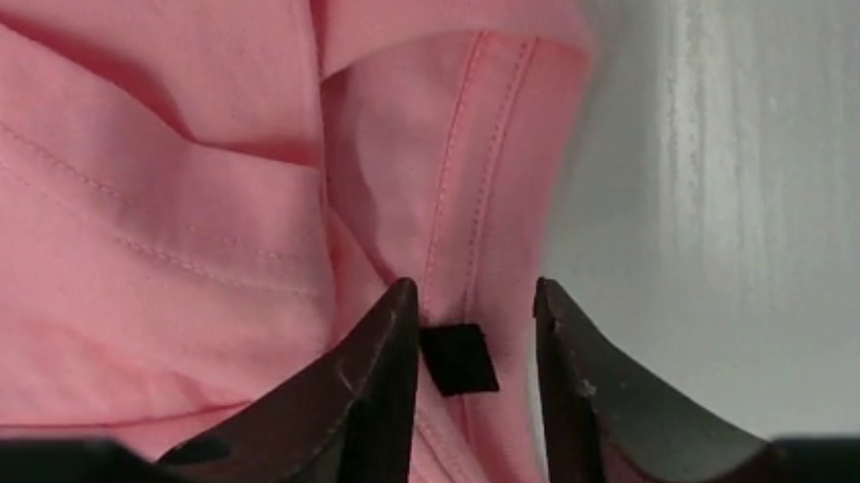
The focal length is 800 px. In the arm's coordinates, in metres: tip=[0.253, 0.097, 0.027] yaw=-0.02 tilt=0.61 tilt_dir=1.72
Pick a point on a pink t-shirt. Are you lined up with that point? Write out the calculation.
Pink t-shirt: at (82, 106)
Going straight down, the gripper lands at: (475, 291)
Gap right in the picture ≈ -0.076 m
Gap up in the picture ≈ 0.034 m
Picture right, in the arm's axes = (cos(yaw), sin(yaw)) = (cos(-0.02), sin(-0.02)) = (1.000, -0.020)
Picture up, in the arm's axes = (-sin(yaw), cos(yaw)) = (0.020, 1.000)
Move = gap right * picture right + gap up * picture up = -0.076 * (1.000, -0.020) + 0.034 * (0.020, 1.000) = (-0.075, 0.036) m
Target = tip + move = (0.253, 0.097) + (-0.075, 0.036) = (0.178, 0.133) m
Length of the move = sqrt((-0.075)^2 + 0.036^2) = 0.083 m
Lined up (within 0.02 m)? 0.083 >= 0.02, so no
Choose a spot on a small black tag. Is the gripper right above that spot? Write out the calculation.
Small black tag: at (461, 355)
Going straight down, the gripper lands at: (475, 291)
Gap right in the picture ≈ -0.003 m
Gap up in the picture ≈ -0.013 m
Picture right, in the arm's axes = (cos(yaw), sin(yaw)) = (cos(-0.02), sin(-0.02)) = (1.000, -0.020)
Picture up, in the arm's axes = (-sin(yaw), cos(yaw)) = (0.020, 1.000)
Move = gap right * picture right + gap up * picture up = -0.003 * (1.000, -0.020) + (-0.013) * (0.020, 1.000) = (-0.003, -0.013) m
Target = tip + move = (0.253, 0.097) + (-0.003, -0.013) = (0.250, 0.084) m
Length of the move = sqrt((-0.003)^2 + (-0.013)^2) = 0.013 m
Lined up (within 0.02 m)? 0.013 < 0.02, so yes
